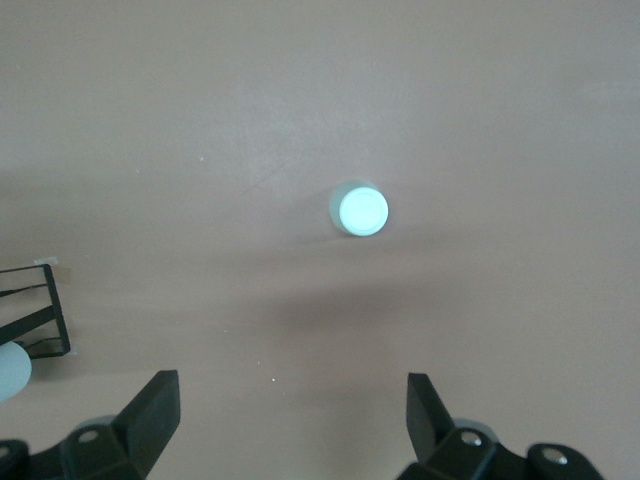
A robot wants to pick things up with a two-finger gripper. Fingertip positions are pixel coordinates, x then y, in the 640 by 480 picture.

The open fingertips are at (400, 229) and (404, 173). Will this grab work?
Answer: No

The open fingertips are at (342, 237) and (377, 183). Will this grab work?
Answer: Yes

